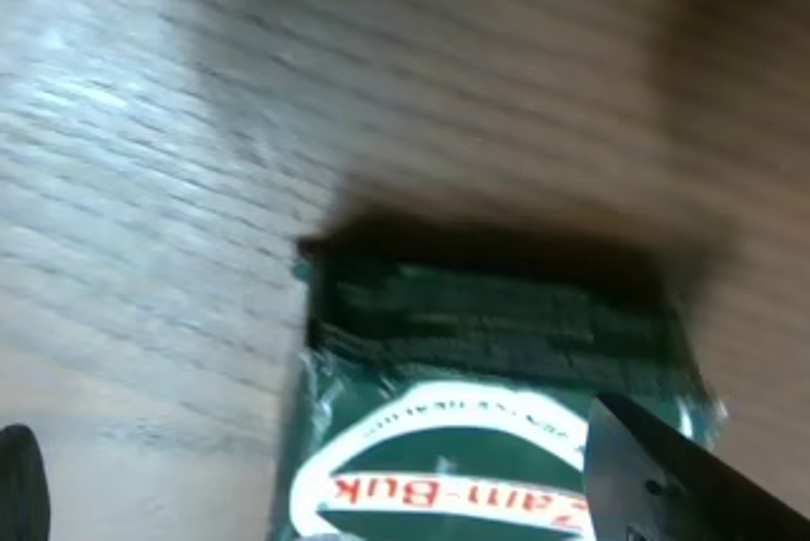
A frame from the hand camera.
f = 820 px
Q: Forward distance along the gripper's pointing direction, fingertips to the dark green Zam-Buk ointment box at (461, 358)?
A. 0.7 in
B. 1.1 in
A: B
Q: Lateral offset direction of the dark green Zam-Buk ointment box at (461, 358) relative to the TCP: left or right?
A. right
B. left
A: A
